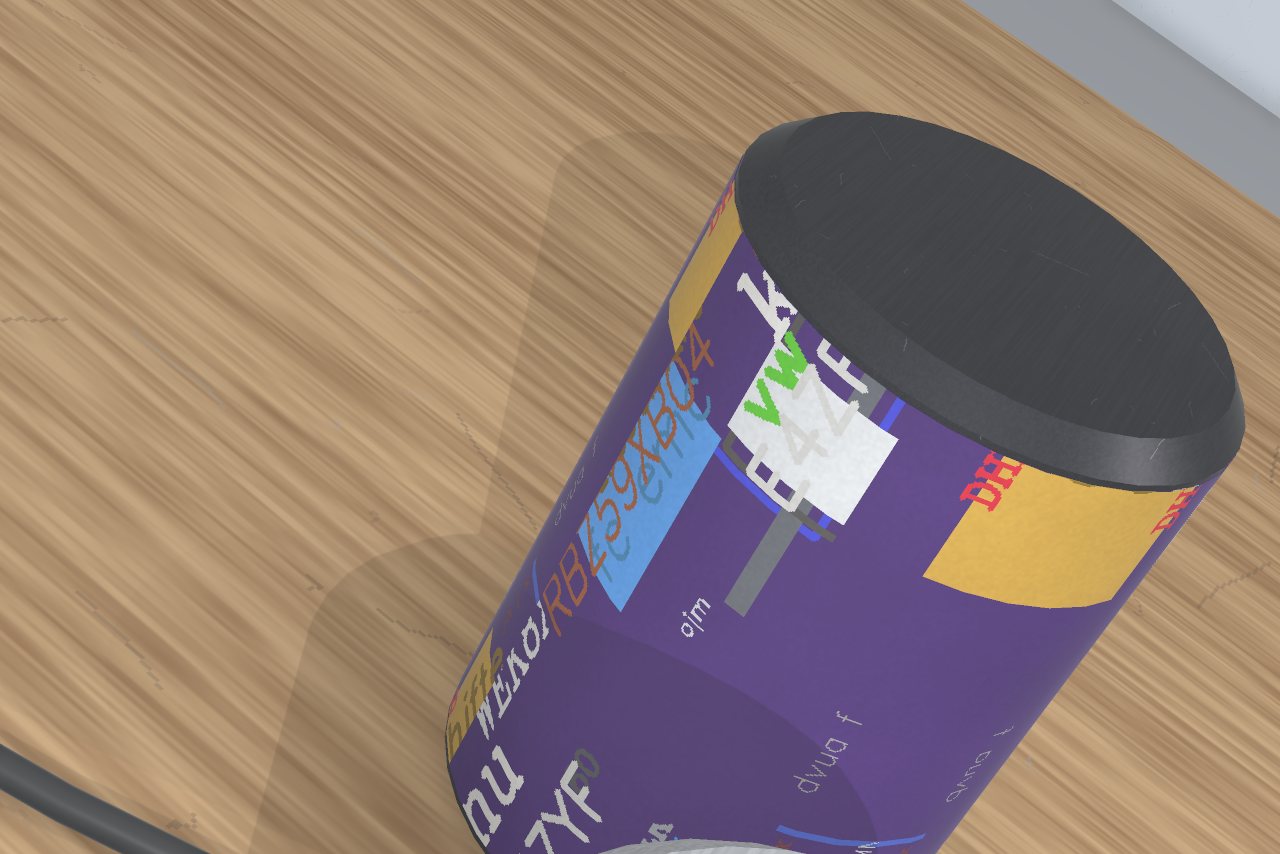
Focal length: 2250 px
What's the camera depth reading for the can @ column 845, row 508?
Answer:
The depth is 10.6in.
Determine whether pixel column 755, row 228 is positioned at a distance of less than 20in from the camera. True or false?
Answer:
true
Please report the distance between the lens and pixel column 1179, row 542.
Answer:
Pixel column 1179, row 542 sits about 19.0in away.
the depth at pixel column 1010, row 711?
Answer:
Roughly 11.6in.
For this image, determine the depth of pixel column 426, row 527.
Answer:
The depth is 14.9in.
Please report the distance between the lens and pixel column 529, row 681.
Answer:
Looks like 12.3in.
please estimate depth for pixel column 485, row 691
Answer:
About 12.7in.
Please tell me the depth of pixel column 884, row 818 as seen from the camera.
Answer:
It's about 11.8in away.
